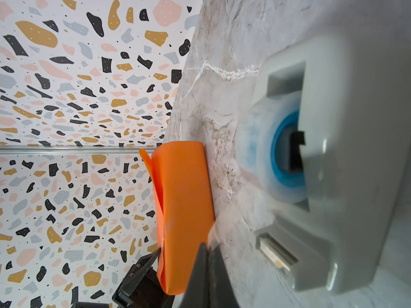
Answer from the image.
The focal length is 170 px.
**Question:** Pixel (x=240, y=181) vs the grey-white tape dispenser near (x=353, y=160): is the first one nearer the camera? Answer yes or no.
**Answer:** No

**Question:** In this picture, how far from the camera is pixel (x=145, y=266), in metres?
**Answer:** Pixel (x=145, y=266) sits about 0.30 m away.

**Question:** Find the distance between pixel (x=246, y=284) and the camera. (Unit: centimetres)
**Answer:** Looks like 19 cm.

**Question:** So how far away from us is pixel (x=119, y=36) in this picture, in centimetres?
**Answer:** It's 42 cm away.

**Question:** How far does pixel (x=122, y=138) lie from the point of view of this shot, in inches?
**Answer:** Roughly 34 in.

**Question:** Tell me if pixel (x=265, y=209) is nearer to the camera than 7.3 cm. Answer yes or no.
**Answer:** No

